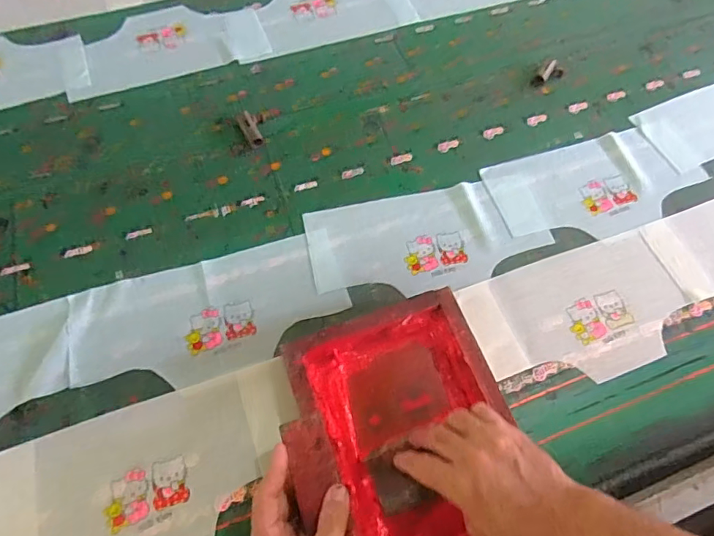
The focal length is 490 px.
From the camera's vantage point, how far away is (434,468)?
0.43m

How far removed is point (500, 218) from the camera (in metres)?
0.67

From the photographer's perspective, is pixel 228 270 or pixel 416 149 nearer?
pixel 228 270

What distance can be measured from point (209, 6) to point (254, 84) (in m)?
0.22

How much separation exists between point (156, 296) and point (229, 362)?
0.449 ft

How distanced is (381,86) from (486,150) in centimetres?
20.9

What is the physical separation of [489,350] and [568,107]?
1.467 feet

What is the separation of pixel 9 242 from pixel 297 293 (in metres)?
0.40

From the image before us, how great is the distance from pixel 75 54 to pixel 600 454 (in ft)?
3.30

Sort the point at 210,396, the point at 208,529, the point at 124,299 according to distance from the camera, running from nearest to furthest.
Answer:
1. the point at 208,529
2. the point at 210,396
3. the point at 124,299

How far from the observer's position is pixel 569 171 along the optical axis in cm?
70.4

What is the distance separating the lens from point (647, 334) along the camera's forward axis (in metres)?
0.59

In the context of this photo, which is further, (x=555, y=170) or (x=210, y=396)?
(x=555, y=170)

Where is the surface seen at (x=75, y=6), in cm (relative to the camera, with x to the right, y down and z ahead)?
(-50.7, -47.2, 91.0)

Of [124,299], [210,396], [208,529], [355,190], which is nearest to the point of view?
[208,529]

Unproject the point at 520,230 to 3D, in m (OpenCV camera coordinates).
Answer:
(0.227, -0.052, 0.664)

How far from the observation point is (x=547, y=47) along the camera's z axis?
0.83 meters

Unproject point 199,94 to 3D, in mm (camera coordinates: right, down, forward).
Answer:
(-253, -281, 801)

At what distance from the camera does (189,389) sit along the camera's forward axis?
56.8 centimetres

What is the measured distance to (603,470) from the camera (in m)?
0.56

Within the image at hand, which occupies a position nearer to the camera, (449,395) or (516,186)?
(449,395)

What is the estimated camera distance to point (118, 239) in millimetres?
674

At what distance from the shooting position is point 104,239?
67.5 centimetres
